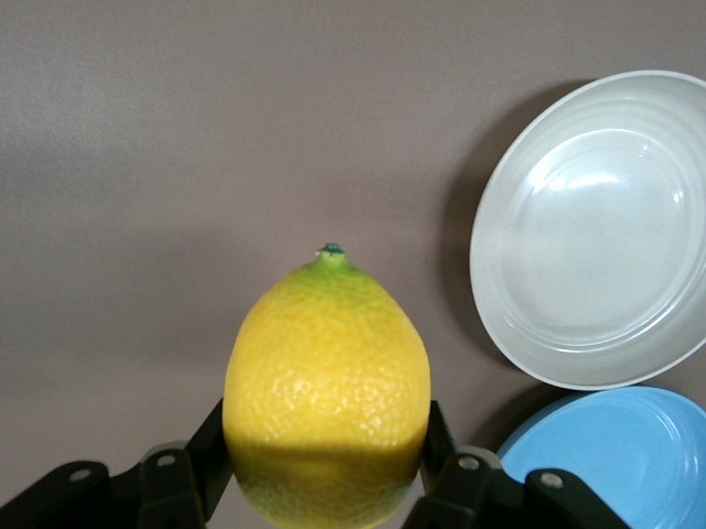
### which one is more distant the point at (168,364) or the lemon at (327,389)
Format: JSON
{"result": "point at (168,364)"}

### What distance separates the point at (193,349) from the camera? Use cm. Format: JSON
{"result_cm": 27.0}

### Give the depth of the point at (547,23) relative to the camera. Use cm. Format: JSON
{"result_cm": 24.7}

